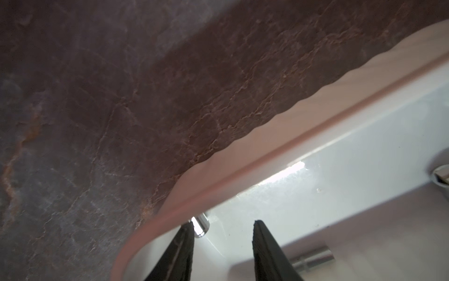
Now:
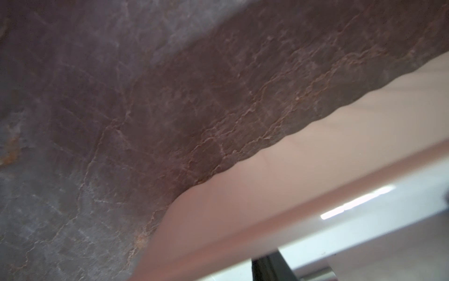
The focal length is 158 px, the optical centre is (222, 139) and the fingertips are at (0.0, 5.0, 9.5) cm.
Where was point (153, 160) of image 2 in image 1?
[157, 135]
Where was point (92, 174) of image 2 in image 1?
[104, 149]
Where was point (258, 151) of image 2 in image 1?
[252, 129]
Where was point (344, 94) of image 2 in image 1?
[327, 72]
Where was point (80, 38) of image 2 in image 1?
[94, 24]
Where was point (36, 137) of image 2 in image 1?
[55, 115]
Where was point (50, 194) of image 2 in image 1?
[66, 167]
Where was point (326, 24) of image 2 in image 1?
[308, 7]
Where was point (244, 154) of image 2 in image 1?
[239, 129]
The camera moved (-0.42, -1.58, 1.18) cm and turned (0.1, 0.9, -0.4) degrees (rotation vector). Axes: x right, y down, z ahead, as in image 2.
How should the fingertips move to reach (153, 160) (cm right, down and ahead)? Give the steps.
Same point in image 1: (157, 135)
Lens distortion: small
With the camera's turn undone = (157, 135) rotated by (-0.1, -0.9, 0.4) degrees = (154, 135)
Parallax in y = 135 - 160 = -25 px
Pixels from centre = 135 - 139 = -4 px
Depth = (focal length * move down - pixels from centre * move ahead) / parallax = (158 * (-1.58) - (-4) * 1.18) / (-25) = (-249.64 - (-4.72)) / (-25) = -244.92 / (-25) = 9.8 cm
Right of the camera = (x - centre x) * depth / focal length = (153 - 222) * 9.8 / 158 = -4.3 cm
Down from the camera = (y - centre y) * depth / focal length = (160 - 139) * 9.8 / 158 = 1.3 cm
From the fingertips = (right, down, depth) - fingertips = (-4.3, 1.3, 9.8) - (0.0, 5.0, 9.5) = (-4.3, -3.7, 0.3) cm
Would closing now pinch that exact spot? no
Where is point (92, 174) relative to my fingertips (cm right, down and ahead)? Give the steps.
Same point in image 1: (104, 149)
Lens distortion: small
With the camera's turn undone = (104, 149) rotated by (-0.1, -0.9, 0.4) degrees = (100, 149)
Parallax in y = 149 - 174 = -25 px
Pixels from centre = 149 - 139 = 10 px
Depth = (focal length * move down - pixels from centre * move ahead) / parallax = (158 * (-1.58) - 10 * 1.18) / (-25) = (-249.64 - 11.8) / (-25) = -261.44 / (-25) = 10.5 cm
Right of the camera = (x - centre x) * depth / focal length = (92 - 222) * 10.5 / 158 = -8.6 cm
Down from the camera = (y - centre y) * depth / focal length = (174 - 139) * 10.5 / 158 = 2.3 cm
From the fingertips = (right, down, depth) - fingertips = (-8.6, 2.3, 10.5) - (0.0, 5.0, 9.5) = (-8.6, -2.7, 1.0) cm
Would closing now pinch that exact spot? no
